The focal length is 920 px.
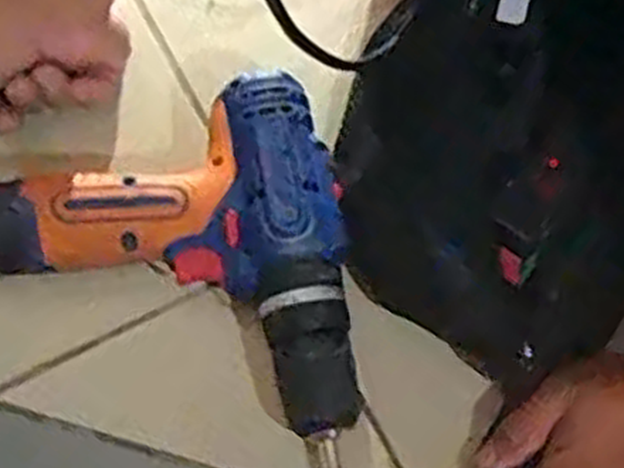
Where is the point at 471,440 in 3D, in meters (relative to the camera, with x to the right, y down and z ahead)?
(0.085, 0.111, 0.484)

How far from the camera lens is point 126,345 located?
504 millimetres

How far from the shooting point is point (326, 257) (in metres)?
0.48

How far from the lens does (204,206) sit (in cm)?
49.1

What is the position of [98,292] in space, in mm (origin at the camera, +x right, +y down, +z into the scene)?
(-118, 34, 513)

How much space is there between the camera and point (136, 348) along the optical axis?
504 millimetres

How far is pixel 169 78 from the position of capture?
567 mm

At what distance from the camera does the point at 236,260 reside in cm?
48.2

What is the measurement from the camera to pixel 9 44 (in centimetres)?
49.3

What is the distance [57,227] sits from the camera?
48.0cm

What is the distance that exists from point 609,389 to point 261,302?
179 millimetres

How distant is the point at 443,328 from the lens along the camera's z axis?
1.644 feet

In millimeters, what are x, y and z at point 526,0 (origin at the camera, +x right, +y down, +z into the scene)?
(117, -126, 511)
